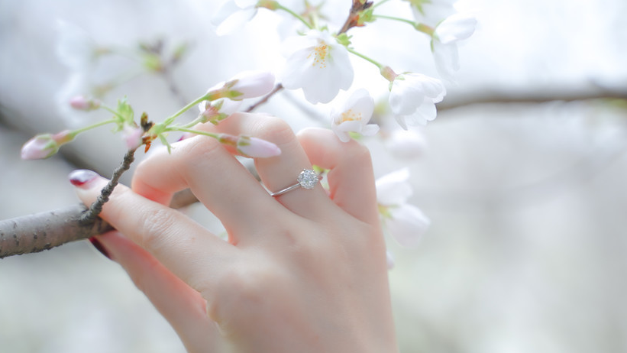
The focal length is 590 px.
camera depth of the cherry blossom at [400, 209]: 30.4 cm
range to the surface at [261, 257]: 25.5 cm
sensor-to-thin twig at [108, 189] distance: 24.1 cm
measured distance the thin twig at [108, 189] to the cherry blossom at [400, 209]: 13.6 cm
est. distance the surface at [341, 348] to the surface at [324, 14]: 15.9 cm
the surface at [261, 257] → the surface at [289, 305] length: 2.4 cm
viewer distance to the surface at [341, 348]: 26.0 cm
